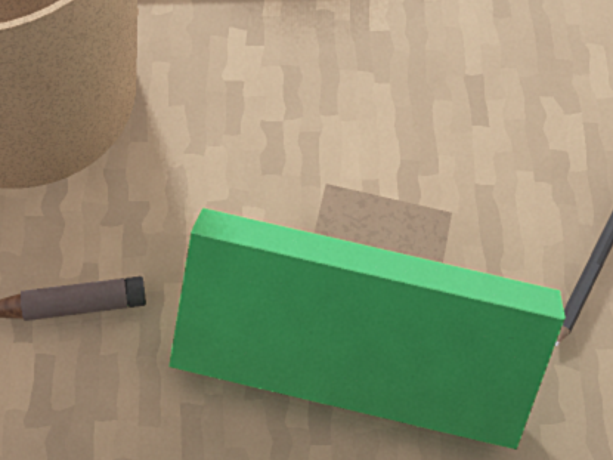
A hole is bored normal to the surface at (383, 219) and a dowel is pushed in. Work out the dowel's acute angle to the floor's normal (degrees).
0°.
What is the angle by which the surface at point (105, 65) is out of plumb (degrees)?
3°.
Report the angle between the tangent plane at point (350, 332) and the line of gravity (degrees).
37°.
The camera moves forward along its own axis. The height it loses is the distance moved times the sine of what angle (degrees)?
63°.
